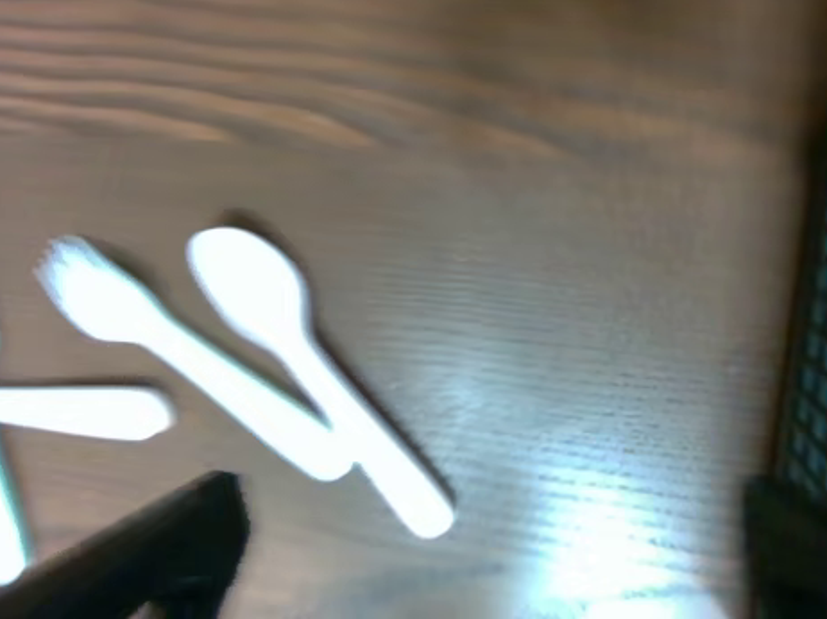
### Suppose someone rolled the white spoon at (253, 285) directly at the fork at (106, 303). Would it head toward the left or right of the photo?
left

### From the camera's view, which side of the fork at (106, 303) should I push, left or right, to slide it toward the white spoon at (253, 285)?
left

